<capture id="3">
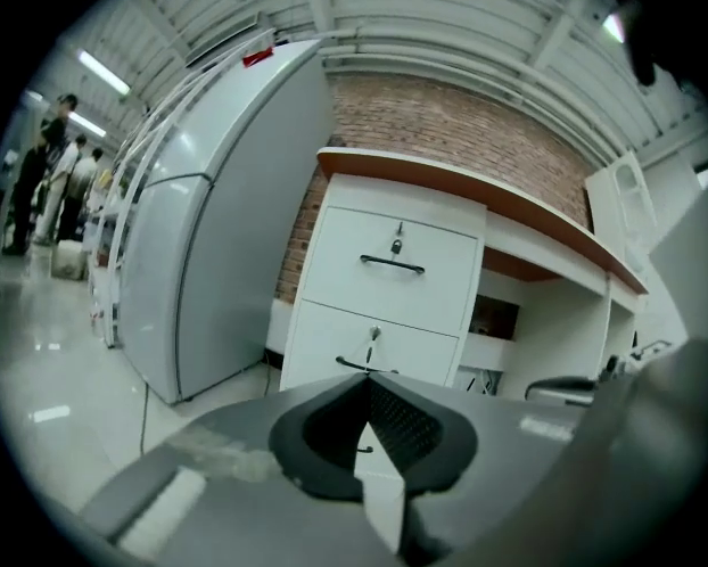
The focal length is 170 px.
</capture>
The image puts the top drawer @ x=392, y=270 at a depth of 29.2 cm.
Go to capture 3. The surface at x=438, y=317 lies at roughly 27.3 cm from the camera.
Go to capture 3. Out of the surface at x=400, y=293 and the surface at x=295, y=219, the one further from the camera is the surface at x=295, y=219.
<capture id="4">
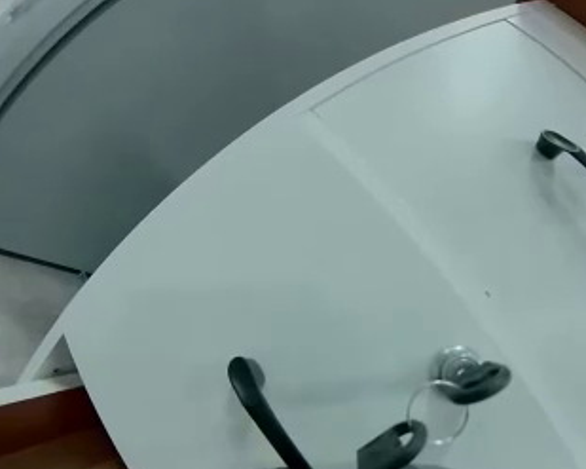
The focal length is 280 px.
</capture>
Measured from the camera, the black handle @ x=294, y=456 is 9.6 cm away.
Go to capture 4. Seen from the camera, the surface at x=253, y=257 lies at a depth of 13.5 cm.
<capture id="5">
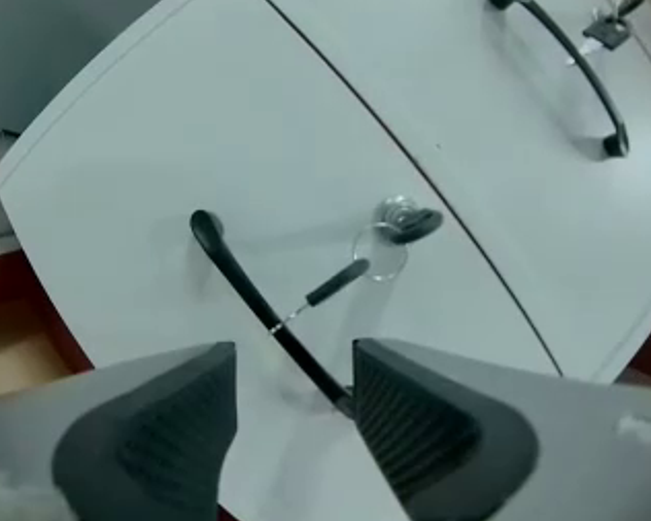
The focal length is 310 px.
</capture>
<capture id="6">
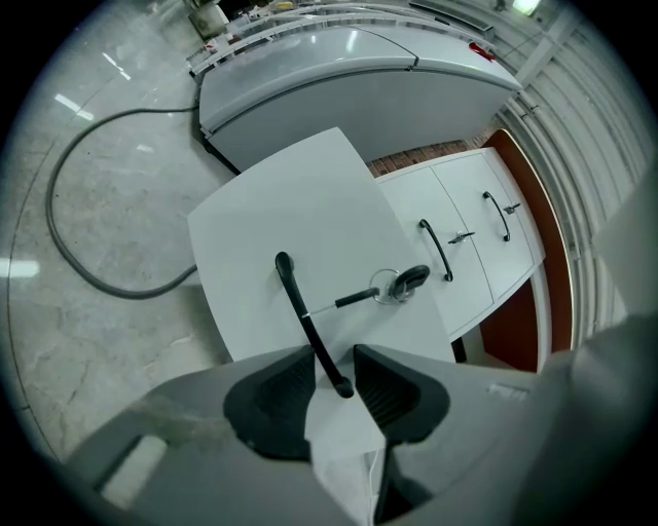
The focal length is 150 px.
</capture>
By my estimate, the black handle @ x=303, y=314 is 11.2 cm from the camera.
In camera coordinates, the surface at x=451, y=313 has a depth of 22.0 cm.
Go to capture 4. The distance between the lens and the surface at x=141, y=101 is 43.2 cm.
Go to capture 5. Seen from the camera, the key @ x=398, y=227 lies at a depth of 12.8 cm.
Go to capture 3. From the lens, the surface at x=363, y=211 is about 30.8 cm away.
